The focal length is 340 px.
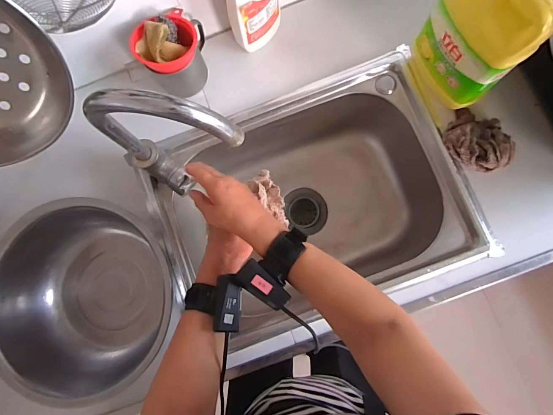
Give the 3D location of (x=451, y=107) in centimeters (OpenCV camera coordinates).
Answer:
(30.7, -17.5, 59.2)

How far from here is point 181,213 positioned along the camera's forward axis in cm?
63.0

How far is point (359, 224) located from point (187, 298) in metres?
0.451

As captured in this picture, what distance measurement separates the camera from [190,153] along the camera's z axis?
2.061 feet

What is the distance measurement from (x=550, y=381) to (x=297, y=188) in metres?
1.240

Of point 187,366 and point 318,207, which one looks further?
point 318,207

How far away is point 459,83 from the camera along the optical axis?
1.689ft

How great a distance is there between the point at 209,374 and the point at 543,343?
51.93 inches

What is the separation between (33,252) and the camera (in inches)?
22.01

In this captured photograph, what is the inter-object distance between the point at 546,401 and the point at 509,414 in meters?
0.137

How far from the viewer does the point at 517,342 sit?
119.7 cm

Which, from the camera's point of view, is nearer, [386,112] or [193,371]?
[193,371]

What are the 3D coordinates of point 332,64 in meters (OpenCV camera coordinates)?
(0.128, -0.326, 0.768)

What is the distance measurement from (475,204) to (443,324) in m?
0.996

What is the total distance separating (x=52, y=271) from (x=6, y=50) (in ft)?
1.185

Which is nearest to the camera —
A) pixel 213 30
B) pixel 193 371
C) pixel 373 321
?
pixel 373 321

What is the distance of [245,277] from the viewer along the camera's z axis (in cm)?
40.9

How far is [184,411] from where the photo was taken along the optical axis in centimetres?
37.7

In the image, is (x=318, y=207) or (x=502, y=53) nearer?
(x=502, y=53)

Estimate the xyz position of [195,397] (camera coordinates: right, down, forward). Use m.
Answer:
(-0.093, 0.219, 0.390)

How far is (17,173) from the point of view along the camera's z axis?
0.647 metres

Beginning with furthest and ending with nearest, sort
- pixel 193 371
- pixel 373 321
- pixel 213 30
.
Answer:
1. pixel 213 30
2. pixel 193 371
3. pixel 373 321

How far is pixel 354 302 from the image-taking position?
0.359 metres
